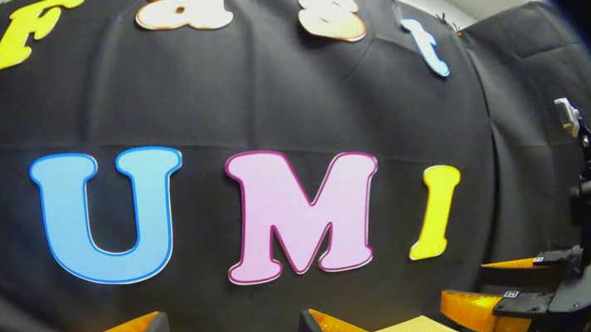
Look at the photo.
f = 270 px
The depth of pixel (x=249, y=325) is 508 millimeters.
Of the two, pixel (x=142, y=205) and pixel (x=390, y=235), the one nearest the camera is pixel (x=142, y=205).
From the lens, pixel (x=257, y=318) is about 512 millimeters away.
From the viewpoint of this photo, pixel (x=434, y=210) is 666 millimeters away.
